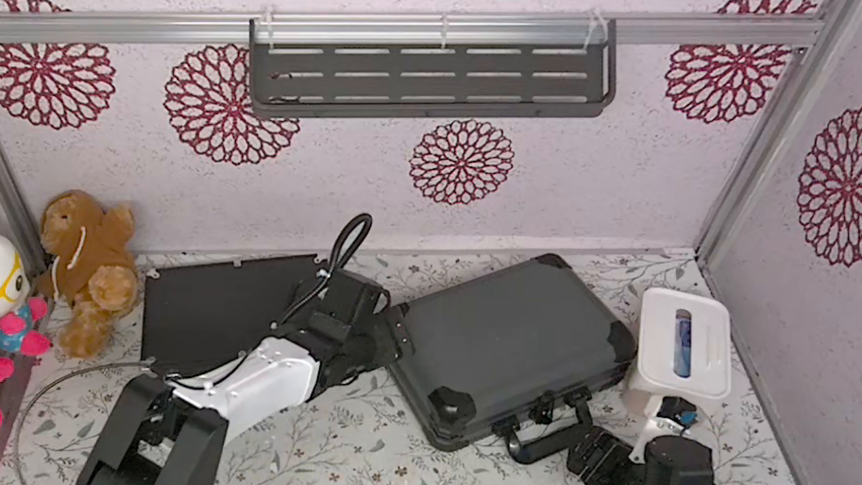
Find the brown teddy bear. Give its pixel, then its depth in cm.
(92, 275), 100.2 cm
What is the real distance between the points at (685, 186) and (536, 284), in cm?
34.6
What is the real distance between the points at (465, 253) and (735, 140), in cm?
45.8
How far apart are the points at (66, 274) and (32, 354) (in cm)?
13.6
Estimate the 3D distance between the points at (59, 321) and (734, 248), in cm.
115.7
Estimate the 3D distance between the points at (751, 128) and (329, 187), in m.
0.665
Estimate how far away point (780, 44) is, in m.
0.987
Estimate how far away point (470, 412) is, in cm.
92.2
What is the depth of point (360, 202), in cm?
122.4
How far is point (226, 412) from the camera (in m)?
0.583
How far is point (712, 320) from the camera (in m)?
1.045
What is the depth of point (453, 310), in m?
1.037
